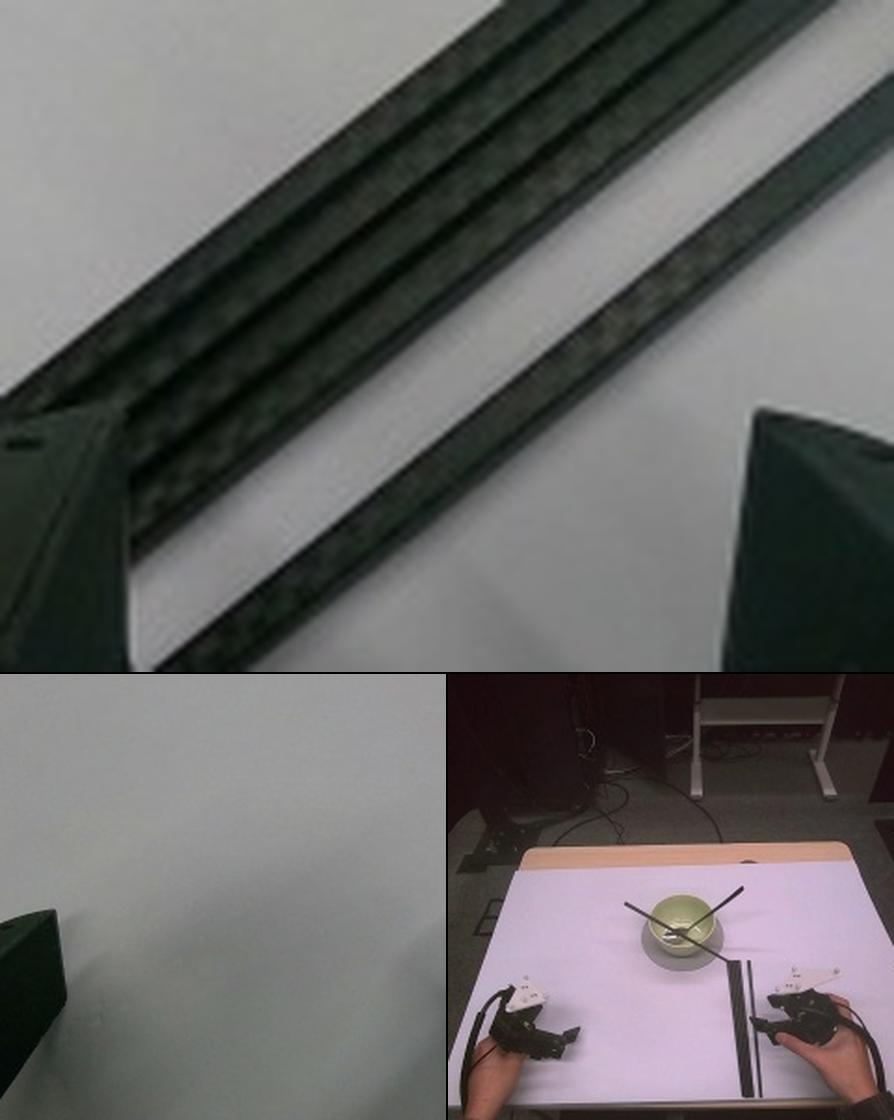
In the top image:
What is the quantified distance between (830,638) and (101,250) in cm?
9.0

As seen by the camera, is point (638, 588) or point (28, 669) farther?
point (638, 588)

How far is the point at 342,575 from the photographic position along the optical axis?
0.420 ft

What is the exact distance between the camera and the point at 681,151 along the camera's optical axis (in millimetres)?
155

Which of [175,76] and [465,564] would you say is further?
[175,76]

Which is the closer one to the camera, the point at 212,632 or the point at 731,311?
the point at 212,632

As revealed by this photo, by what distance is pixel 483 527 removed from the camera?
5.22 inches

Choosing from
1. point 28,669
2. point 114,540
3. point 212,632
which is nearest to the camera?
point 28,669

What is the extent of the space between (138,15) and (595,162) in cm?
5.8

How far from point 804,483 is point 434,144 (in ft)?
0.231

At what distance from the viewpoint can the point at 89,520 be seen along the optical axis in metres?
0.085

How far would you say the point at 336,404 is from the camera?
137mm

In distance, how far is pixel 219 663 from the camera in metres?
0.123

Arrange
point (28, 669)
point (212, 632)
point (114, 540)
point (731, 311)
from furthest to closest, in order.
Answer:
point (731, 311)
point (212, 632)
point (114, 540)
point (28, 669)

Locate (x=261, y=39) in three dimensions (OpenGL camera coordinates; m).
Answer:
(-0.022, 0.035, -0.160)

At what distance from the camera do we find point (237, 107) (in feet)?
0.508

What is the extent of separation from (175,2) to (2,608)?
0.109 m

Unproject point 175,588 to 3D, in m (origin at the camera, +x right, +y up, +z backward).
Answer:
(-0.027, -0.025, -0.128)

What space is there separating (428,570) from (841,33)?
82 mm

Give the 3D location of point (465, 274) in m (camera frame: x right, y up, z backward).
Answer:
(0.001, 0.006, -0.142)

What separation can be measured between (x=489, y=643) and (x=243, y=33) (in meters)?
0.078

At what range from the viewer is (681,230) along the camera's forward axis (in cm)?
15.0

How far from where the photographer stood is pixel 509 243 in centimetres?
14.4
